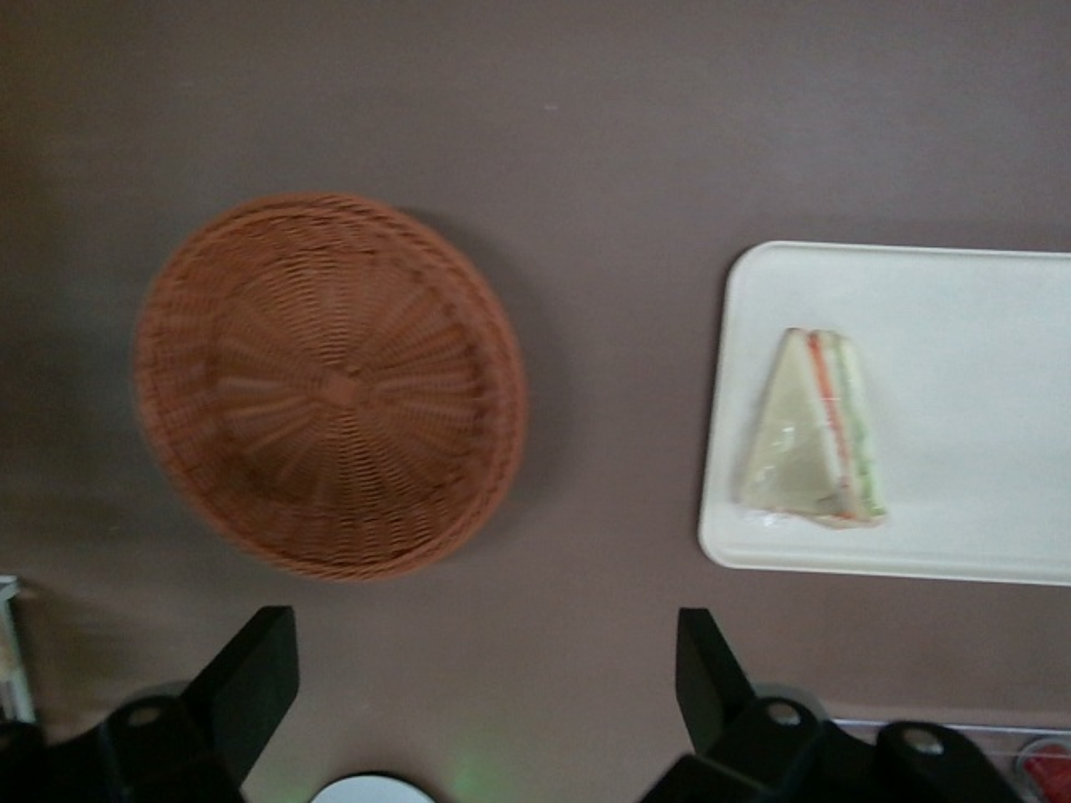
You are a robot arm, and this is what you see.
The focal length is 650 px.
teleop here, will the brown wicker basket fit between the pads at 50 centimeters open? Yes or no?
yes
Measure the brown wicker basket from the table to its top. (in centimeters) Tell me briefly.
Its top is 5.4 centimeters up.
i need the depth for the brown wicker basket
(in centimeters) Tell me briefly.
Close to 51.0 centimeters.
